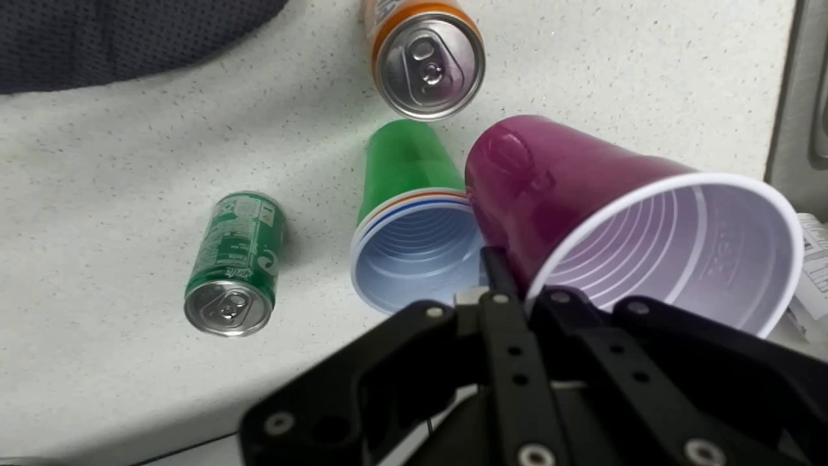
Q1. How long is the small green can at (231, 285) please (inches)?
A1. Approximately 4.4 inches

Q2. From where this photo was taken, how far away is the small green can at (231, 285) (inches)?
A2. Approximately 12.0 inches

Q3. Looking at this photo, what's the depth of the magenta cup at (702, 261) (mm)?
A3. Approximately 178 millimetres

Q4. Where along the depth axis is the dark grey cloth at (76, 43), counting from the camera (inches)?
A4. Approximately 9.7 inches

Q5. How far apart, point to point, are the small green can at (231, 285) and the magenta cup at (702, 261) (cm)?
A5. Approximately 26.0 centimetres

